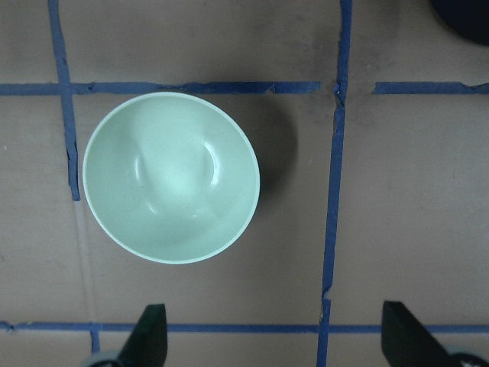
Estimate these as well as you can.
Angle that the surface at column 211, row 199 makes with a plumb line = 62°
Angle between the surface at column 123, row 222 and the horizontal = 68°
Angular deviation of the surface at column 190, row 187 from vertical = 86°
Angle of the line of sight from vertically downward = 15°
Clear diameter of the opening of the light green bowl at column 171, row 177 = 0.13 m
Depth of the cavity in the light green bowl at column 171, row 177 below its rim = 0.05 m
